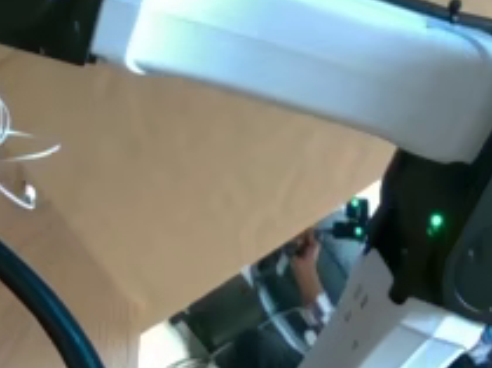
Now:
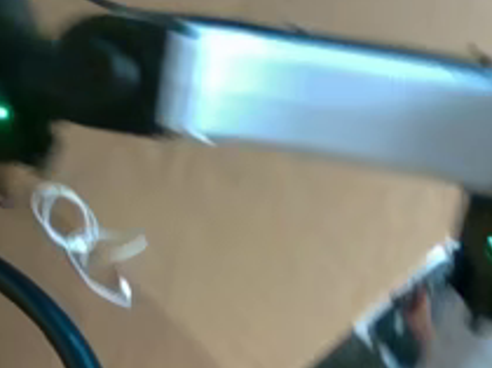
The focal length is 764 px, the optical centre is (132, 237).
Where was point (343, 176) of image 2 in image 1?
[268, 114]
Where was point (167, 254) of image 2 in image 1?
[78, 164]
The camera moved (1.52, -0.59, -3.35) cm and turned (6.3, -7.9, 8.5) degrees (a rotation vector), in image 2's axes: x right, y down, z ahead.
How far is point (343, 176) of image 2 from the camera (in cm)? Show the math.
In image 1: (268, 114)
Lens distortion: small
Without the rotation = (268, 114) rotated by (-6.3, 7.9, -8.5) degrees = (363, 169)
Disparity in x = 363 − 343 = 20 px
Pixels from centre = 363 − 132 = 231 px
Depth = (focal length × move right − pixels from centre × move ahead) ÷ disparity = (764 × 1.52 − 231 × (-3.35)) ÷ 20 = (1161.28 − (-773.85)) ÷ 20 = 1935.13 ÷ 20 = 96.8 cm
